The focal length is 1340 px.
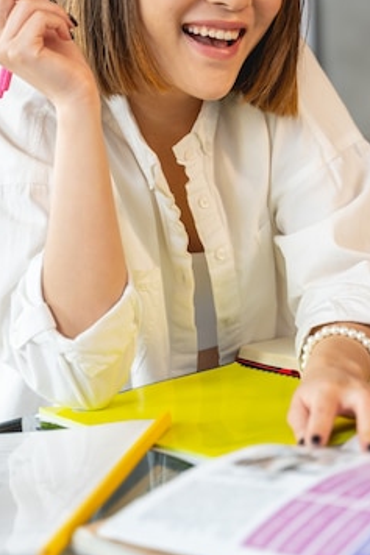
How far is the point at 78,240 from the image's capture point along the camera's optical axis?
1.26m

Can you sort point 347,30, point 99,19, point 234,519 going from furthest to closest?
point 347,30, point 99,19, point 234,519

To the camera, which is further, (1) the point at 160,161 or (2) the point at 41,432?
(1) the point at 160,161

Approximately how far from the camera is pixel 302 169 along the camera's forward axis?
4.82 feet

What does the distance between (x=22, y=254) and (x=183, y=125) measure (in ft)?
0.95

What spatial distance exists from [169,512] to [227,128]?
2.61 feet

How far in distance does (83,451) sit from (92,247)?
307mm

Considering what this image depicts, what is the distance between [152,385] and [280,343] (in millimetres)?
191

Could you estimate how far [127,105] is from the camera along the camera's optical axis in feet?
4.68

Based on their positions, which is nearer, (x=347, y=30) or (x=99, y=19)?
(x=99, y=19)

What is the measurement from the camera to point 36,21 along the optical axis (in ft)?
4.02

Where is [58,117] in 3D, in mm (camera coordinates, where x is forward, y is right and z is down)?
(1273, -121, -153)

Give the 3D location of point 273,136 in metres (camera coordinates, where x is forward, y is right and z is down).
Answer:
(1.50, 0.10, -0.16)

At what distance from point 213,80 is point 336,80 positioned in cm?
676

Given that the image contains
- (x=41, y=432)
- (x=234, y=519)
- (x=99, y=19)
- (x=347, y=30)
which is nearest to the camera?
(x=234, y=519)

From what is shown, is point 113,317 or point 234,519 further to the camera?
point 113,317

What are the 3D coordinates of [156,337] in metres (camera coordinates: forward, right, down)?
(1.44, -0.03, 0.06)

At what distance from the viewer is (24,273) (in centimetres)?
131

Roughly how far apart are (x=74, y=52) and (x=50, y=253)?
0.19 meters

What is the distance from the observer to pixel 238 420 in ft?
3.45

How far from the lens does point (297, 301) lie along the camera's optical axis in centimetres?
144

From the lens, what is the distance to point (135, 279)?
56.2 inches

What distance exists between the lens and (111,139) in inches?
56.5
